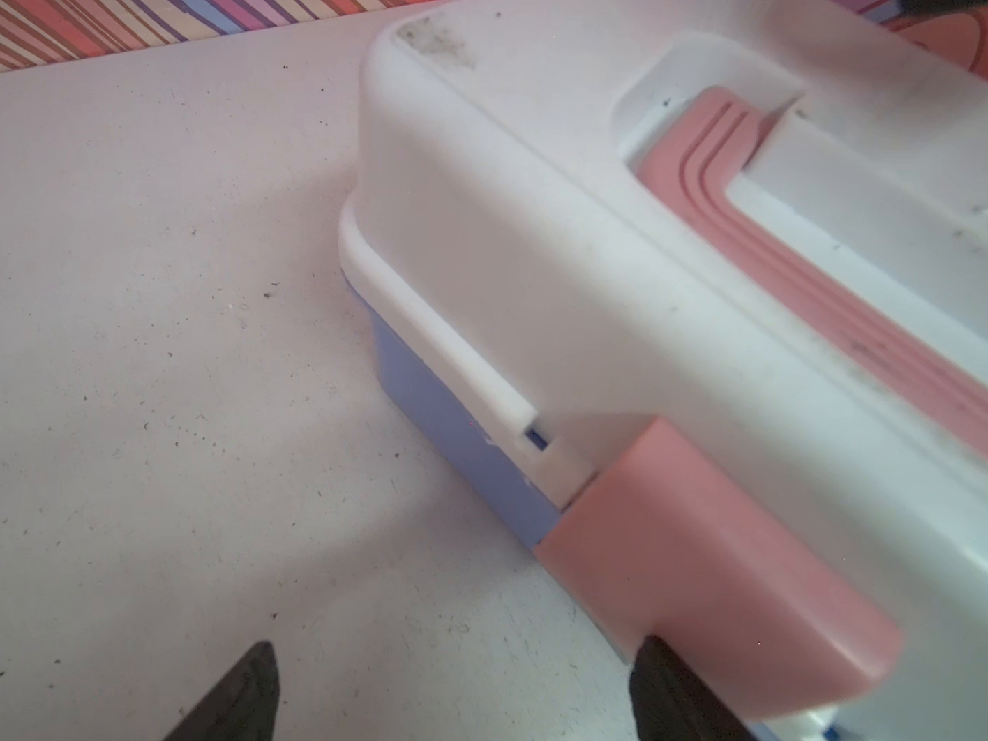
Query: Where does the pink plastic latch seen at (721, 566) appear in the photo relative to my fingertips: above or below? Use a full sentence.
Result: The pink plastic latch seen at (721, 566) appears above the fingertips in the photo.
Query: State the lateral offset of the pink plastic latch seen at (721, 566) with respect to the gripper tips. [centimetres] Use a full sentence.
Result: Compared with the fingertips, the pink plastic latch seen at (721, 566) sits off to the side by 4.4 cm right.
